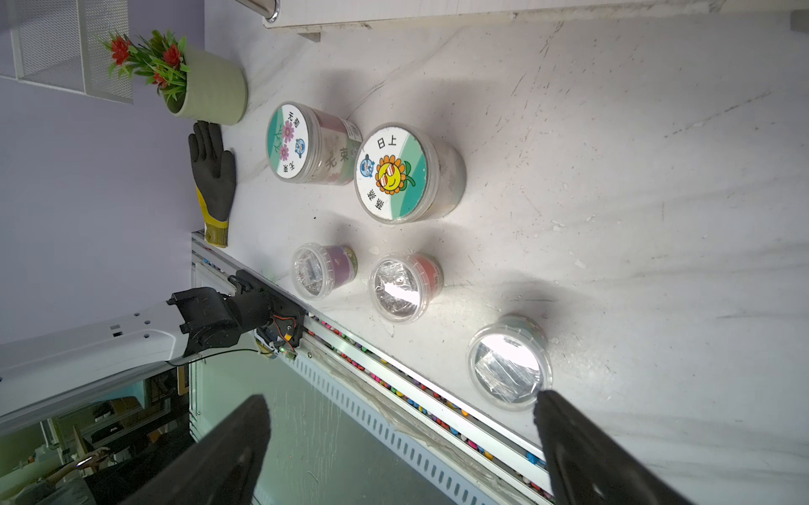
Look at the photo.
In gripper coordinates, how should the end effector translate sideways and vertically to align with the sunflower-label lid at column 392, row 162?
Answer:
0.9 centimeters to the left; 3.8 centimeters up
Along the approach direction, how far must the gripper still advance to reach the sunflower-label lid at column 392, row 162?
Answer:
19.1 centimeters
